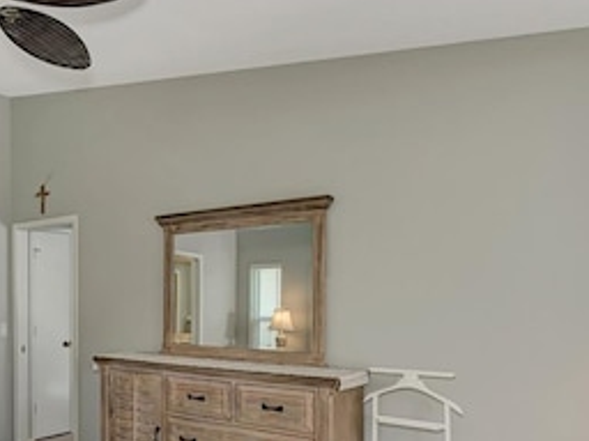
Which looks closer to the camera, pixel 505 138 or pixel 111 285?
pixel 505 138

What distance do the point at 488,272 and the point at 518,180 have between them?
460 mm

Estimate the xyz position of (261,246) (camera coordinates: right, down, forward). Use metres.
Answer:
(-0.23, 0.17, 4.07)

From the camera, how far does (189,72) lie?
4.31 m

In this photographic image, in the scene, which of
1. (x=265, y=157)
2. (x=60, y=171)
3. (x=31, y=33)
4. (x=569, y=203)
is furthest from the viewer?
(x=60, y=171)

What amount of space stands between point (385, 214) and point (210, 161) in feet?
3.98

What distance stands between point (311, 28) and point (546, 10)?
3.33 feet

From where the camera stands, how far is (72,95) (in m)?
4.91

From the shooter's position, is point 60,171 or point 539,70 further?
point 60,171

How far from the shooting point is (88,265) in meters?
4.74

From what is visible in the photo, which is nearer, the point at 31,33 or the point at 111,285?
the point at 31,33

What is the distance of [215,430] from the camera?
3552 mm

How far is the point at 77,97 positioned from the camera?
16.1 ft

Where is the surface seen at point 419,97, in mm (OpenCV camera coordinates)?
(598, -623, 3776)

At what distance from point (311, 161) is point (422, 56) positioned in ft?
2.54

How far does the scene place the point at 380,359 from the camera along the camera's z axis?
371 centimetres

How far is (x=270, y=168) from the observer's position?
4121 mm

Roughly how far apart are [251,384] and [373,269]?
931 mm

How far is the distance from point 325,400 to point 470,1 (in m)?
1.94

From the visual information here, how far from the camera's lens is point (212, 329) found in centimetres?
415

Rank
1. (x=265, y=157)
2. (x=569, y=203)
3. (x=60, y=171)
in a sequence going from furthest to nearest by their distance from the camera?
(x=60, y=171) → (x=265, y=157) → (x=569, y=203)

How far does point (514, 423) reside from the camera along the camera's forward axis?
3.43m

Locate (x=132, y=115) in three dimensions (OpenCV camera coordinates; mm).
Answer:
(-1191, -762, 4656)
